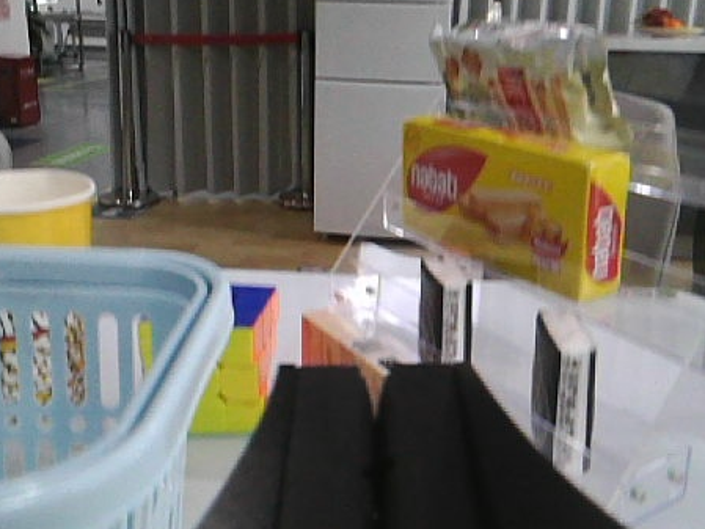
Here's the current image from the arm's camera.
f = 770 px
Prompt: How far does the camera sit from the surface at (514, 58), in millimeters? Use a full sentence.
Response: As far as I can tell, the surface at (514, 58) is 533 mm from the camera.

Prompt: How long would a straight line from the surface at (423, 466) to the surface at (514, 58) be, in millimeters? Use a full sentence.
Response: A string stretched from the surface at (423, 466) to the surface at (514, 58) would measure 482 mm.

Prompt: How far is the surface at (467, 129) from where the picture was taken, in millimeters? Use a full sentence.
Response: As far as I can tell, the surface at (467, 129) is 559 mm from the camera.

Prompt: What's the straight distance from the surface at (470, 434) over to the surface at (467, 129), in millimeters? Use a full sentence.
Response: distance from the surface at (470, 434) to the surface at (467, 129) is roughly 482 mm

Prompt: Distance from camera to the surface at (470, 281): does it exceed 1100 mm?
Response: no

Prompt: depth of the surface at (344, 391)
Measure in millimeters. Use a full sentence.
Response: The range from the camera to the surface at (344, 391) is 107 mm.

Prompt: Not the pixel distance, the real one: how far is the surface at (599, 289) from the surface at (470, 281), in millimeters? Use a full sentence.
Response: A straight line from the surface at (599, 289) to the surface at (470, 281) would be 82 mm long.

Prompt: Which is farther from the spot the photo was taken from, the surface at (599, 289) or the surface at (470, 434)? Use a full sentence.
Response: Measured from the camera, the farther of the surface at (599, 289) and the surface at (470, 434) is the surface at (599, 289).

